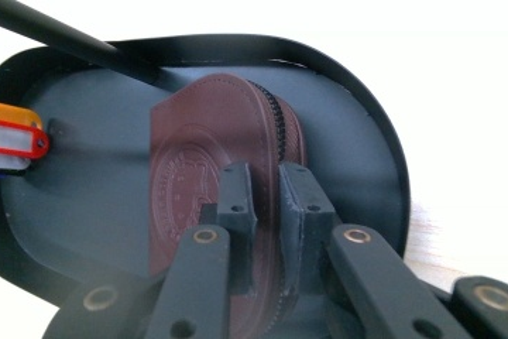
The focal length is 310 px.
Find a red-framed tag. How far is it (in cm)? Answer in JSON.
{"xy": [2, 137], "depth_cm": 19.4}
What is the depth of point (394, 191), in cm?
13.2
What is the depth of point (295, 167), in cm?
10.4
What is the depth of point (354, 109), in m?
0.139
